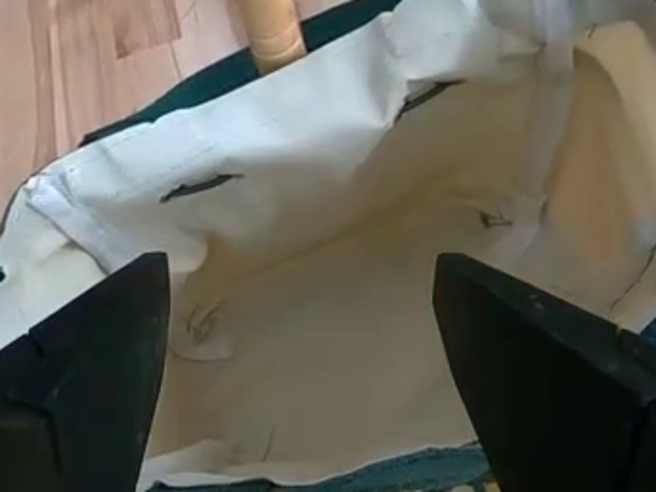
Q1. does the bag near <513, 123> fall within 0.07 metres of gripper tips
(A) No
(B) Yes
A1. A

